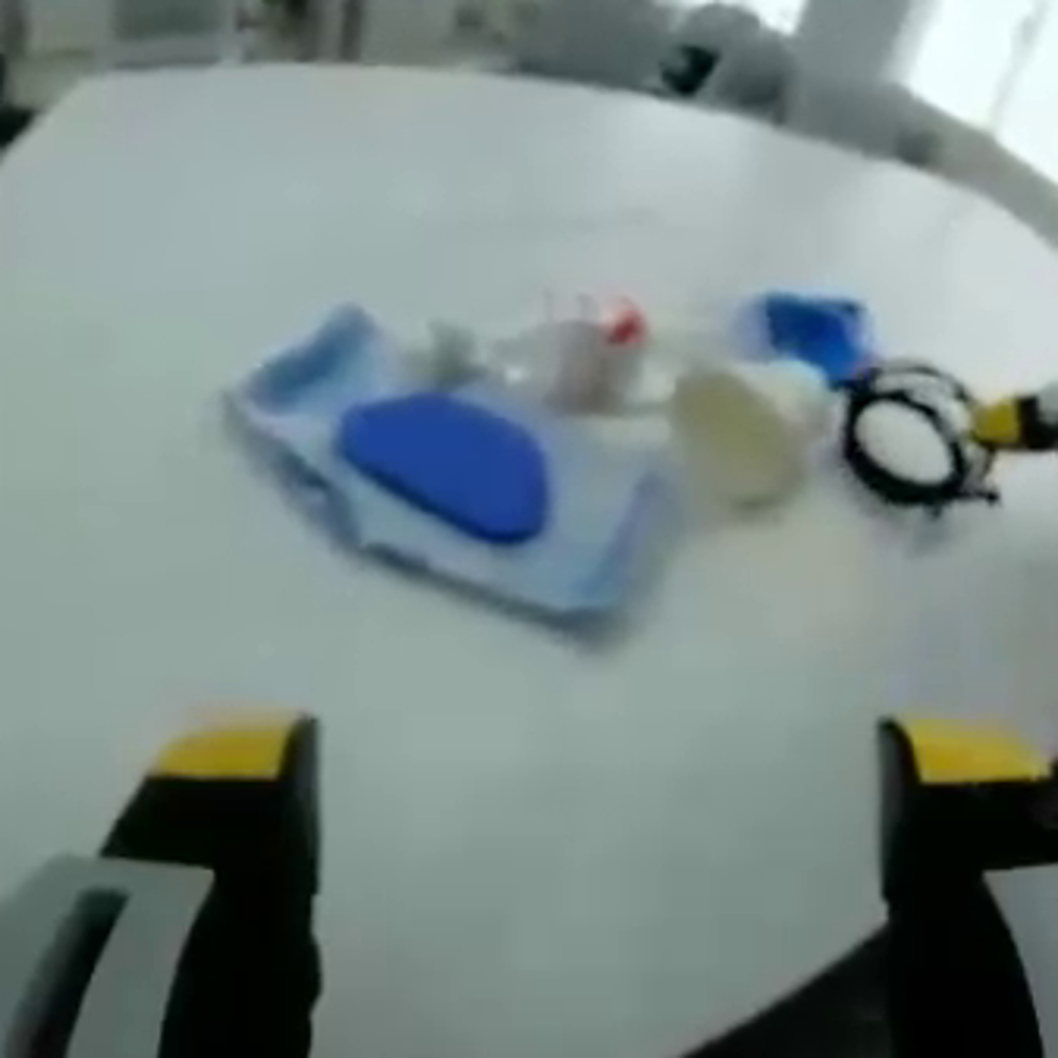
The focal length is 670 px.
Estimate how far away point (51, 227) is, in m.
0.38
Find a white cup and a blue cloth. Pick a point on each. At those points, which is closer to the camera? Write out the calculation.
White cup: pixel (755, 422), depth ≈ 33.2 cm
Blue cloth: pixel (585, 563), depth ≈ 28.6 cm
Depths: 28.6 < 33.2
Closer: blue cloth
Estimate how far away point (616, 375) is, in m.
0.37
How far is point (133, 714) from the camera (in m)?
0.18
